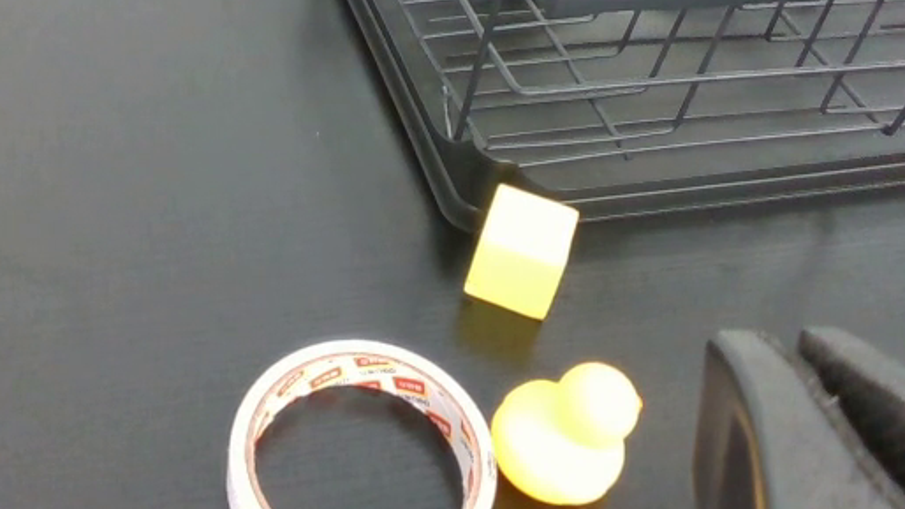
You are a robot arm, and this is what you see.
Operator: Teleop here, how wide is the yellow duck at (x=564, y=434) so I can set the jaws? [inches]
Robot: 2 in
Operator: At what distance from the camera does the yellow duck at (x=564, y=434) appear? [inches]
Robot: 15 in
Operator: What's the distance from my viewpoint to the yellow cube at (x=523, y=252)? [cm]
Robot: 44 cm
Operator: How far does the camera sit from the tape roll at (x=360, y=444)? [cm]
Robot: 40 cm
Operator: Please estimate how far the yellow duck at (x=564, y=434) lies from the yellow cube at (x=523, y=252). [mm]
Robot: 81 mm
